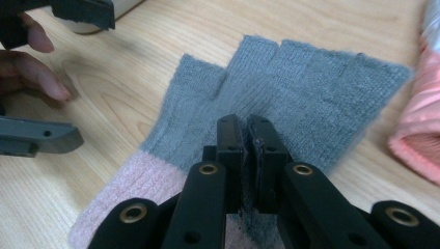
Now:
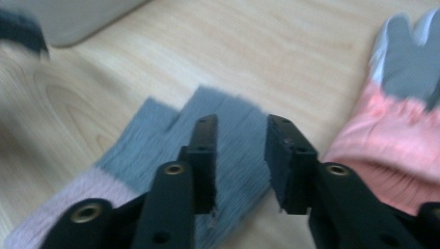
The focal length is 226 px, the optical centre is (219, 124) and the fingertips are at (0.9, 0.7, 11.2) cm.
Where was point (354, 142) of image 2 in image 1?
[431, 117]
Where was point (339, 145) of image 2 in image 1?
[413, 121]
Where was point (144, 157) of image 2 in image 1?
[196, 131]
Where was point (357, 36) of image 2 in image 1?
[402, 8]
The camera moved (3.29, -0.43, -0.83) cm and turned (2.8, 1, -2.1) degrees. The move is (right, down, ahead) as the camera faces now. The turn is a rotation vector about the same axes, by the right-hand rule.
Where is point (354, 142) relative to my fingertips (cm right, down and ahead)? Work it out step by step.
Same point in image 1: (431, 117)
Lens distortion: small
Corrected for the turn = (431, 117) rotated by (-2.8, -1, 2.1) degrees = (424, 136)
Disparity in x = 424 - 354 = 70 px
Pixels from centre = 424 - 219 = 205 px
Depth = (focal length × move right - pixels from centre × move ahead) / disparity = (226 × 3.29 - 205 × (-0.83)) / 70 = (743.54 - (-170.15)) / 70 = 913.69 / 70 = 13.1 cm
Right of the camera = (x - centre x) × depth / focal length = (354 - 219) × 13.1 / 226 = 7.8 cm
Down from the camera = (y - centre y) × depth / focal length = (142 - 124) × 13.1 / 226 = 1.0 cm
From the fingertips = (right, down, depth) - fingertips = (7.8, 1.0, 13.1) - (0.9, 0.7, 11.2) = (6.9, 0.3, 1.9) cm
Between the fingers? no
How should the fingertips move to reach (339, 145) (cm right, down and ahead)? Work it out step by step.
Same point in image 1: (413, 121)
Lens distortion: small
Corrected for the turn = (413, 121) rotated by (-2.8, -1, 2.1) degrees = (406, 139)
Disparity in x = 406 - 339 = 67 px
Pixels from centre = 406 - 219 = 187 px
Depth = (focal length × move right - pixels from centre × move ahead) / disparity = (226 × 3.29 - 187 × (-0.83)) / 67 = (743.54 - (-155.21)) / 67 = 898.75 / 67 = 13.4 cm
Right of the camera = (x - centre x) × depth / focal length = (339 - 219) × 13.4 / 226 = 7.1 cm
Down from the camera = (y - centre y) × depth / focal length = (145 - 124) × 13.4 / 226 = 1.2 cm
From the fingertips = (right, down, depth) - fingertips = (7.1, 1.2, 13.4) - (0.9, 0.7, 11.2) = (6.2, 0.5, 2.2) cm
Between the fingers? no
